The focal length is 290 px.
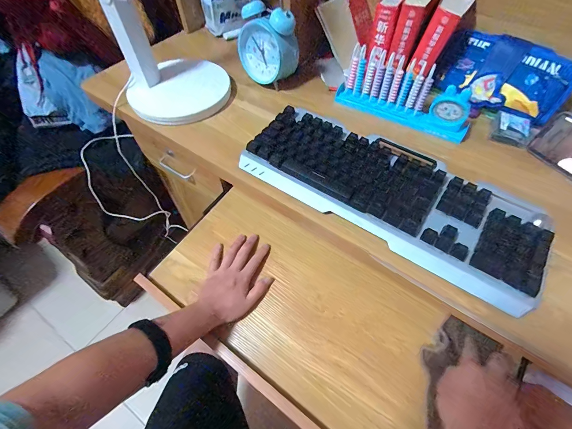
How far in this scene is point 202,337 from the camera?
0.439m

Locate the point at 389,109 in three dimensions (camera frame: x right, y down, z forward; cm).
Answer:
(19.6, -19.8, 54.5)

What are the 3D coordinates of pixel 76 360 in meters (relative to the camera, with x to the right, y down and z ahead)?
(-0.214, 0.150, 0.299)

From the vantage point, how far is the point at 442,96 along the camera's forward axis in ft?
1.583

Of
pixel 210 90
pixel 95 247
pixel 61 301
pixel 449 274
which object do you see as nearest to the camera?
pixel 449 274

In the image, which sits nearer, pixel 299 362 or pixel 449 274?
pixel 449 274

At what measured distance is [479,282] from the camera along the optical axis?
34.8 centimetres

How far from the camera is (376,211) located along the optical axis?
39.4cm

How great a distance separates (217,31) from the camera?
712 mm

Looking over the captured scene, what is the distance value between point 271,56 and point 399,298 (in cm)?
49.9

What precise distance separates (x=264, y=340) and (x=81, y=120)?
709 mm

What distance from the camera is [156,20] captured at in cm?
78.6

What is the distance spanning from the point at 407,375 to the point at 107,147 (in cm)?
81.4

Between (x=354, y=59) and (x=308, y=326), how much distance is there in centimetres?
47.4

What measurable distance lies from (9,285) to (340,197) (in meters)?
1.184

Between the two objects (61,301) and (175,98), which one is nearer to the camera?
(175,98)

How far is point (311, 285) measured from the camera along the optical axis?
514 mm

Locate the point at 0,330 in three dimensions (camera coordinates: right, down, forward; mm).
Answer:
(-990, 404, 1022)

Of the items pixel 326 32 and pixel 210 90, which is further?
pixel 210 90

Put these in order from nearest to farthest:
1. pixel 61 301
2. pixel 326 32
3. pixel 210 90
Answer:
1. pixel 326 32
2. pixel 210 90
3. pixel 61 301

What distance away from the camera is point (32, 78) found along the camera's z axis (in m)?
0.700

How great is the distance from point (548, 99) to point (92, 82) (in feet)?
2.955

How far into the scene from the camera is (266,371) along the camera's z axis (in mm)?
445
